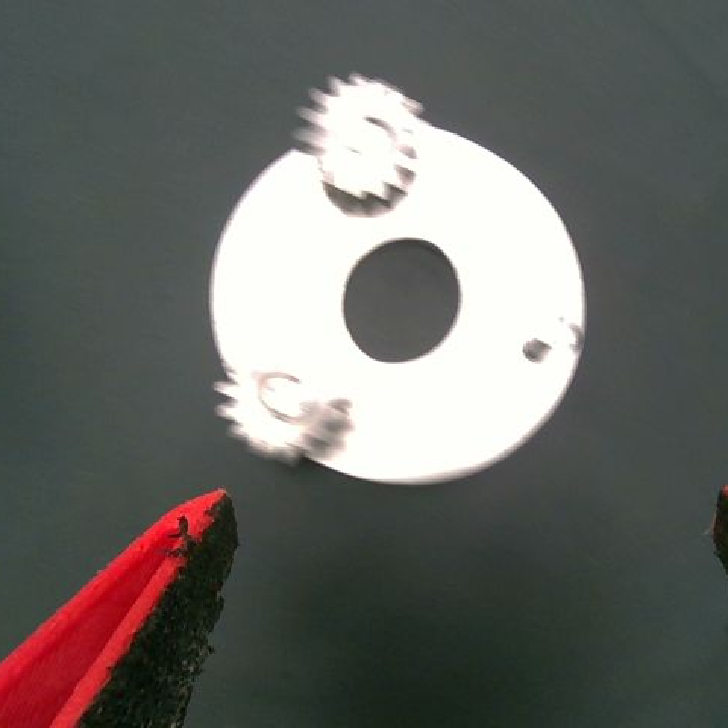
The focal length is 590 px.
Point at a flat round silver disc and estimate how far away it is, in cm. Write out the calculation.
Position in the image: (464, 408)
Endpoints: (273, 164), (530, 434)
Span in the image = √((530 - 273)² + (434 - 164)²) = 373 px
Physical span ≈ 14.3 cm
Depth = focal length · physical span / span in the image = 590 · 14.3 / 373 = 22.6 cm
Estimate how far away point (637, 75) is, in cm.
23.7
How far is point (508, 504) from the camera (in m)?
0.227
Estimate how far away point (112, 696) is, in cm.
6.4
